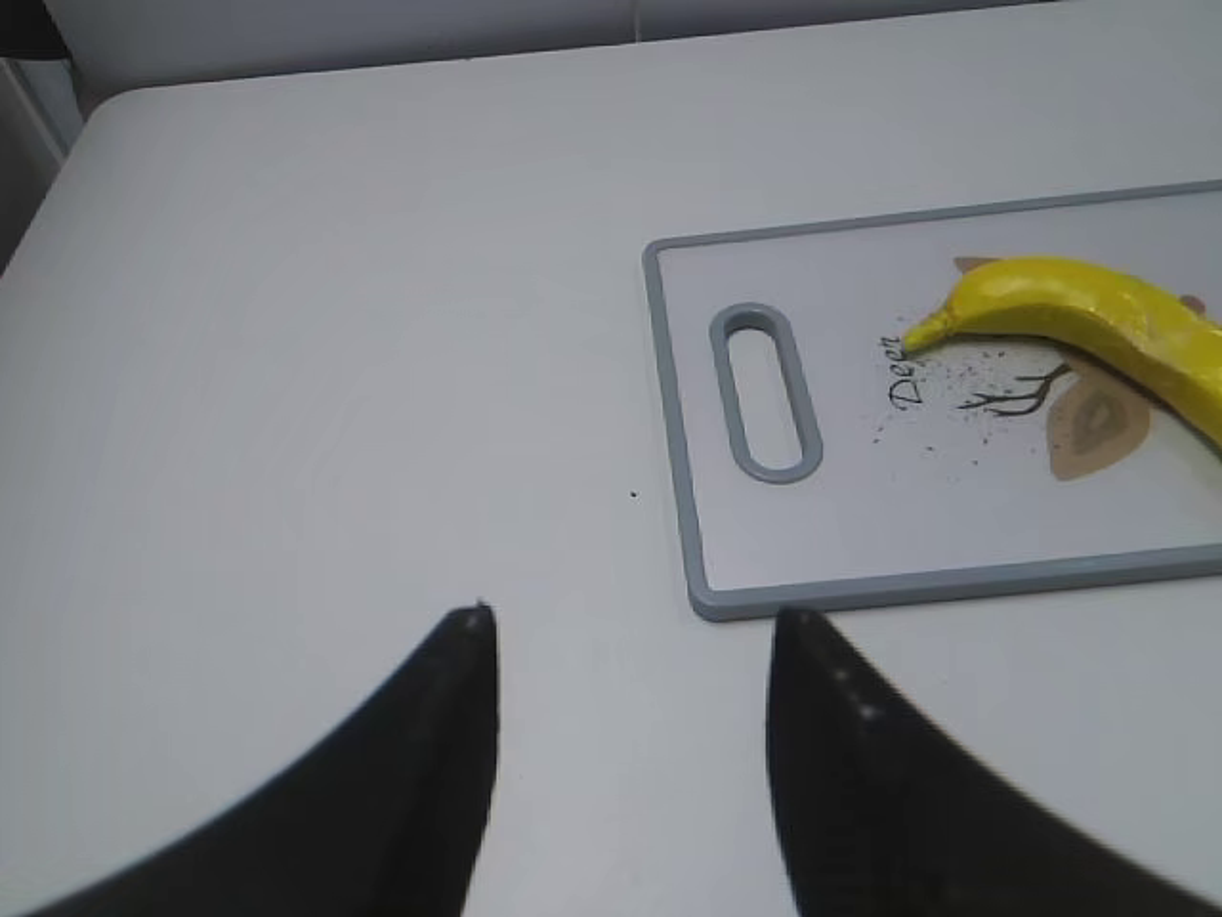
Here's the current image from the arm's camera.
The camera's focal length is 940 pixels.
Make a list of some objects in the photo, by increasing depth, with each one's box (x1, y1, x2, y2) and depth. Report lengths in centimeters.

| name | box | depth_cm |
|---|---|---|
| white cutting board | [645, 183, 1222, 619] | 37.7 |
| yellow banana | [903, 256, 1222, 447] | 38.8 |

